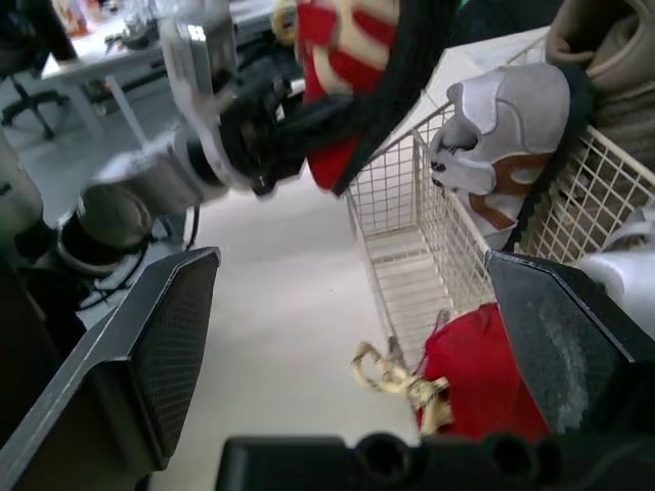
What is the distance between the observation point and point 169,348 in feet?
0.233

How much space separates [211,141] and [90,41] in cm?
125.9

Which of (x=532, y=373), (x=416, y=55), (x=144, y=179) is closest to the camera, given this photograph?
(x=532, y=373)

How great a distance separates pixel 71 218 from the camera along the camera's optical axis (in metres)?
0.329

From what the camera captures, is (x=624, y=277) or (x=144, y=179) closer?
(x=624, y=277)

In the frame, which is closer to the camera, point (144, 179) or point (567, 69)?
point (567, 69)

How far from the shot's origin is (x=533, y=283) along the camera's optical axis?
0.271ft

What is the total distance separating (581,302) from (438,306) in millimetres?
294

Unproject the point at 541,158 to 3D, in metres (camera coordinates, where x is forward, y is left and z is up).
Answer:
(0.231, -0.125, 0.051)

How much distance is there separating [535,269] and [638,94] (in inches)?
7.85

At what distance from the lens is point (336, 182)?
0.277 m

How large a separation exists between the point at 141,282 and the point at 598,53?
259mm

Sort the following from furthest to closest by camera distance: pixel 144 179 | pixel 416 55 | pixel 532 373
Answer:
1. pixel 144 179
2. pixel 416 55
3. pixel 532 373

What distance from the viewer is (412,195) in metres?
0.381

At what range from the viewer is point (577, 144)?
0.780ft

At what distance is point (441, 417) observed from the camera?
6.08 inches

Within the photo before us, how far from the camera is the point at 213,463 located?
29.9cm

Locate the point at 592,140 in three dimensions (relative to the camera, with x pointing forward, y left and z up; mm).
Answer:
(229, -154, 61)

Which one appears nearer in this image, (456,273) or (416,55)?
(416,55)

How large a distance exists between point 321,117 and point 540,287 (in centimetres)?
19.0

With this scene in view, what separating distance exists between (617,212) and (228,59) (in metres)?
0.249

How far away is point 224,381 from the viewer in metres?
0.346

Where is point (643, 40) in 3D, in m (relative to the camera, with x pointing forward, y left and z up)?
(0.185, -0.148, 0.096)
